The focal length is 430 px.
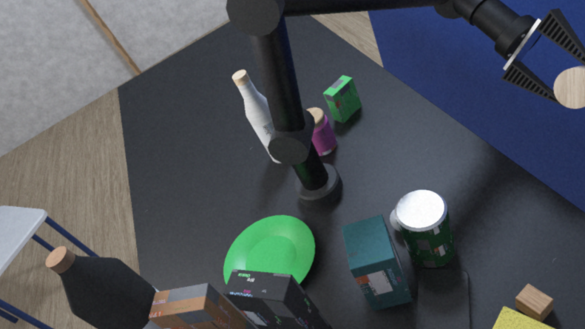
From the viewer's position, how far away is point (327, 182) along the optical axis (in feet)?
2.72

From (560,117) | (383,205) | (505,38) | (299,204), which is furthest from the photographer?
(560,117)

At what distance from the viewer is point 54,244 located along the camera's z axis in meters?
2.53

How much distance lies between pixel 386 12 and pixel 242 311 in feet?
4.69

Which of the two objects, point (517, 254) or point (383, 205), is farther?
point (383, 205)

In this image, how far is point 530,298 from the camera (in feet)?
1.84

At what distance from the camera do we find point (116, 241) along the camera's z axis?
2333 mm

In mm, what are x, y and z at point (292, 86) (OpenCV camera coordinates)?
(0, -122, 660)

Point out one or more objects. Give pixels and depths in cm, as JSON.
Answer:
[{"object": "block", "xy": [534, 303], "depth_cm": 55.6}, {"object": "box", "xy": [342, 99], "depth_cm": 95.0}, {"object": "bottle", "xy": [109, 297], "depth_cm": 55.5}]

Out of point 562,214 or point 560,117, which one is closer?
point 562,214

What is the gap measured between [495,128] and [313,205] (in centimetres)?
88.9

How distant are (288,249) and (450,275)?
28.8 cm

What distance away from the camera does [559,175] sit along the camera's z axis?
1245mm

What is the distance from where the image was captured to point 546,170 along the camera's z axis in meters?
1.29

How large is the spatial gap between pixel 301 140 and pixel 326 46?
0.61 meters

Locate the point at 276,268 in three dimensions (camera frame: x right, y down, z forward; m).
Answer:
(-0.030, 0.188, 0.777)

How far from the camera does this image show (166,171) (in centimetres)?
112.3

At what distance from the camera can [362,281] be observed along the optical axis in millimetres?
597
